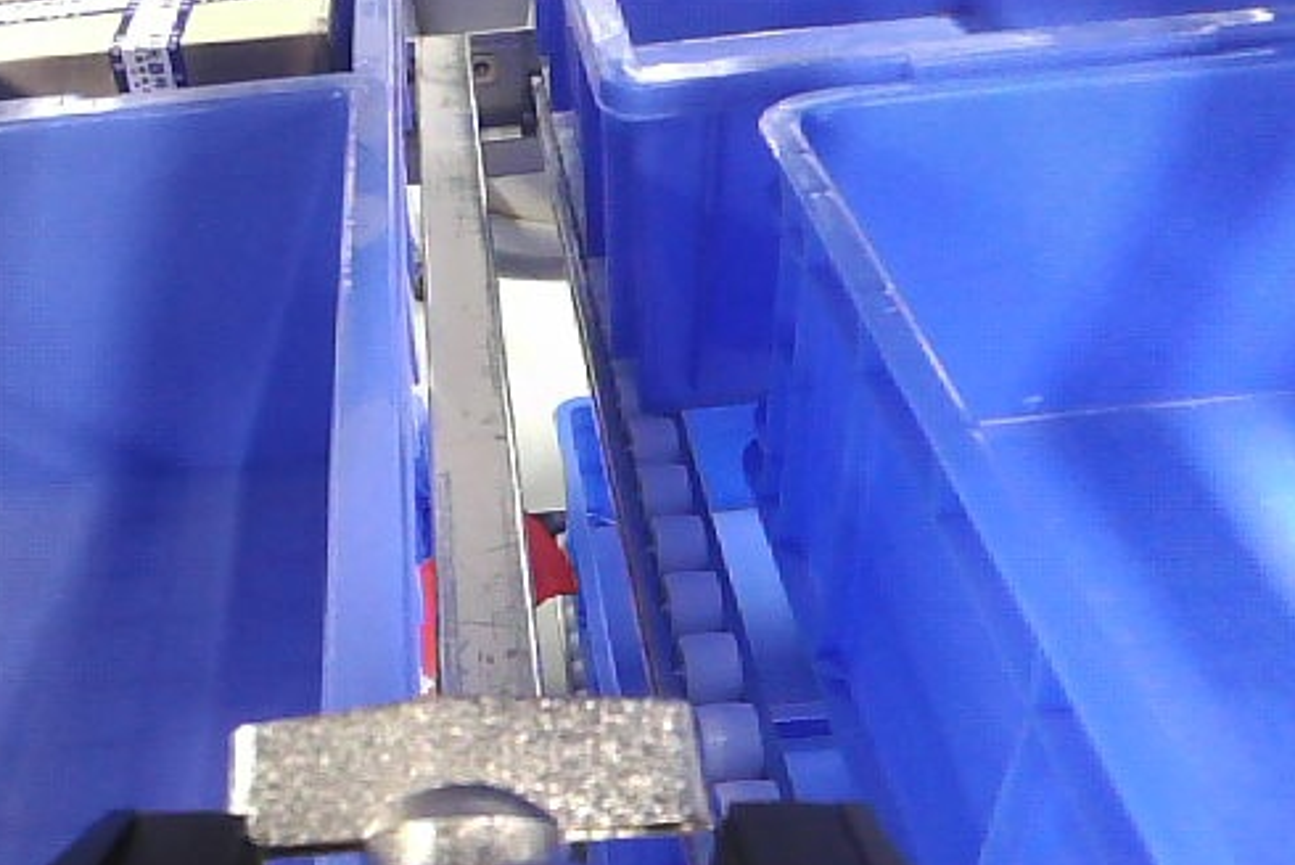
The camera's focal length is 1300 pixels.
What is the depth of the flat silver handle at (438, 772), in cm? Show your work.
Actual span: about 4.1 cm
Endpoints: (230, 779), (700, 765)
Span in the image = sqrt((700 - 230)^2 + (779 - 765)^2) = 470 px
Depth = focal length * actual span / span in the image = 1300 * 4.1 / 470 = 11.3 cm
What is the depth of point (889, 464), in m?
0.371
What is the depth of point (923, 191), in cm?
49.3
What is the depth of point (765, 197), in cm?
52.4
